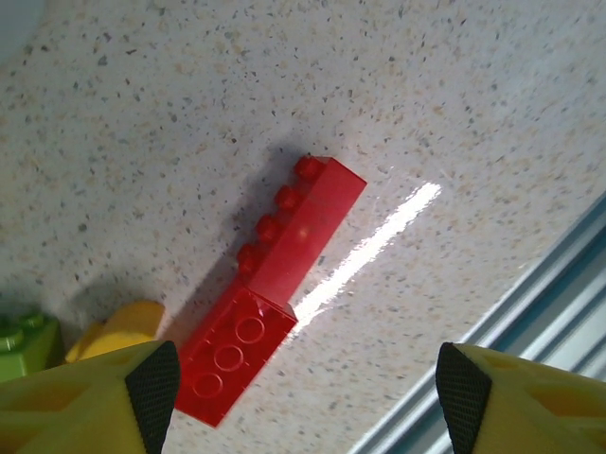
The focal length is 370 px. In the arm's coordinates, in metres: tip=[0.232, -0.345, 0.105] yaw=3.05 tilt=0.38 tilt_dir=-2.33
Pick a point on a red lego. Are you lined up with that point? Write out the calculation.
Red lego: pixel (294, 235)
Going straight down, the gripper lands at: (273, 285)
Offset right in the picture ≈ 0.008 m
Offset up in the picture ≈ 0.021 m
Picture right, in the arm's axes = (cos(yaw), sin(yaw)) = (cos(3.05), sin(3.05)) = (-0.996, 0.091)
Picture up, in the arm's axes = (-sin(yaw), cos(yaw)) = (-0.091, -0.996)
Move = offset right × picture right + offset up × picture up = 0.008 × (-0.996, 0.091) + 0.021 × (-0.091, -0.996) = (-0.010, -0.020) m
Goal = tip + move = (0.232, -0.345) + (-0.010, -0.020) = (0.222, -0.365) m
Distance to move = √((-0.010)² + (-0.020)²) = 0.022 m
Lined up (within 0.02 m)? 0.022 ≥ 0.02, so no
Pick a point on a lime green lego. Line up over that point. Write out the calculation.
Lime green lego: pixel (30, 338)
Going straight down, the gripper lands at: (273, 285)
Offset right in the picture ≈ -0.098 m
Offset up in the picture ≈ -0.019 m
Picture right, in the arm's axes = (cos(yaw), sin(yaw)) = (cos(3.05), sin(3.05)) = (-0.996, 0.091)
Picture up, in the arm's axes = (-sin(yaw), cos(yaw)) = (-0.091, -0.996)
Move = offset right × picture right + offset up × picture up = -0.098 × (-0.996, 0.091) + (-0.019) × (-0.091, -0.996) = (0.099, 0.010) m
Goal = tip + move = (0.232, -0.345) + (0.099, 0.010) = (0.331, -0.335) m
Distance to move = √(0.099² + 0.010²) = 0.100 m
Lined up already (within 0.02 m)? 0.100 ≥ 0.02, so no
